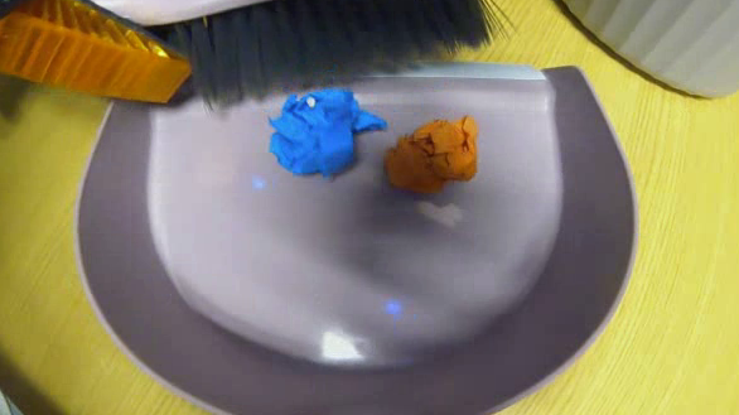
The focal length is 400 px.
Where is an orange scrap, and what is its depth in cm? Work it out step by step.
Position in the image: (429, 160)
Edge pixels: (387, 173), (476, 140)
Size in the image = sqrt((476 - 387)^2 + (173 - 140)^2) = 95 px
Real size: about 4.0 cm
Distance = focal length * real size / size in the image = 400 * 4.0 / 95 = 16.8 cm
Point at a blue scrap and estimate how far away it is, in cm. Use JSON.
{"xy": [317, 125], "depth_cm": 16.4}
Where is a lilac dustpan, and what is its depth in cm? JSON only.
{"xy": [349, 308], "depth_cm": 15.3}
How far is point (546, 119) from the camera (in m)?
0.168
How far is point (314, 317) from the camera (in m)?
0.152
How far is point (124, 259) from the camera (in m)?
0.140
